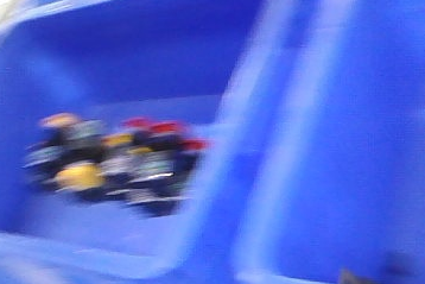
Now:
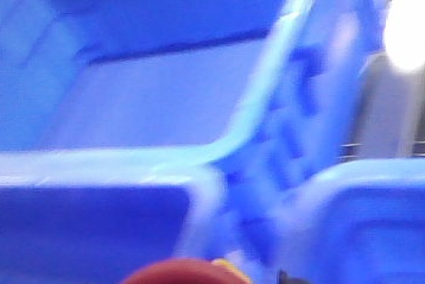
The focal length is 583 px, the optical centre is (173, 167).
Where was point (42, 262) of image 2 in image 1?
[165, 73]
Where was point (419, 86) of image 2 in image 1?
out of view
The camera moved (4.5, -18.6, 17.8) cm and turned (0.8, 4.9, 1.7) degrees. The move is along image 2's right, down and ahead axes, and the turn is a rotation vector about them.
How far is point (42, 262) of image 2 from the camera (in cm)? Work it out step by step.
Same point in image 1: (165, 73)
Lens distortion: small
With the camera's turn undone = (165, 73) rotated by (-0.8, -4.9, -1.7) degrees = (112, 82)
Parallax in y = 82 - 262 = -180 px
Pixels from centre = 82 - 167 = -85 px
Depth = (focal length * move down - pixels from centre * move ahead) / parallax = (583 * (-18.6) - (-85) * 17.8) / (-180) = (-10843.8 - (-1513)) / (-180) = -9330.8 / (-180) = 51.8 cm
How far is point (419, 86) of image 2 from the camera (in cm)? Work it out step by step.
Same point in image 1: out of view, so can't triangulate
Estimated depth ≈ 47.7 cm
